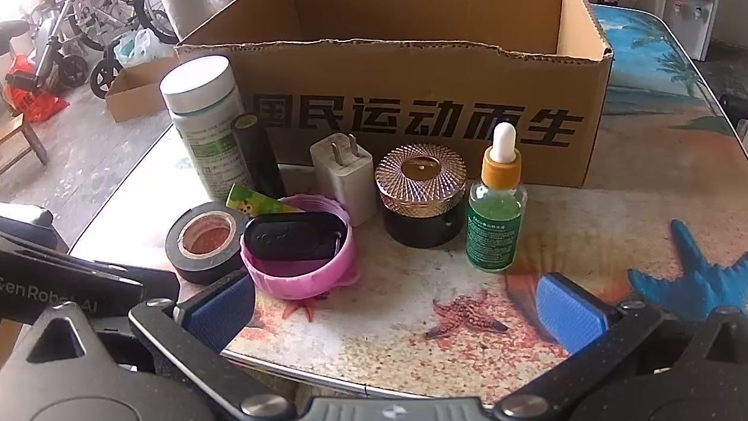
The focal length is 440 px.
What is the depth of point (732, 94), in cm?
57.2
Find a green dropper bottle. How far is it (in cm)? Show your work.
Pixel: (498, 197)
Opposite edges: (469, 192), (526, 201)
Size in the image = √((526 − 469)² + (201 − 192)²) = 58 px
Physical size ≈ 3.2 cm
Depth = focal length × physical size / size in the image = 440 × 3.2 / 58 = 24.3 cm
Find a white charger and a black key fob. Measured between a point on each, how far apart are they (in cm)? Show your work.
White charger: at (344, 167), depth ≈ 28.5 cm
Black key fob: at (291, 237), depth ≈ 27.4 cm
Gap in the image plane ≈ 5.5 cm
Depth gap = 28.5 − 27.4 = 1.1 cm
Straight-line distance = √(gap in the image plane² + depth gap²) = √(5.5² + 1.1²) = 5.6 cm
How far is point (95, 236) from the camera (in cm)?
32.6
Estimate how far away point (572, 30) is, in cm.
36.5
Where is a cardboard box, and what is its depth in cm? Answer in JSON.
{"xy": [393, 53], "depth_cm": 27.0}
